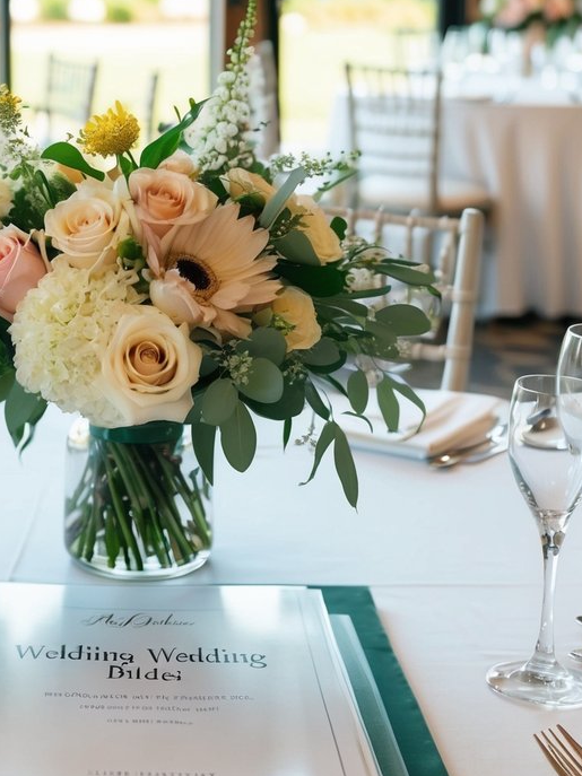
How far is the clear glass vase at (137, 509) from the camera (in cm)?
131.9
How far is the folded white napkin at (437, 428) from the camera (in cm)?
172.5
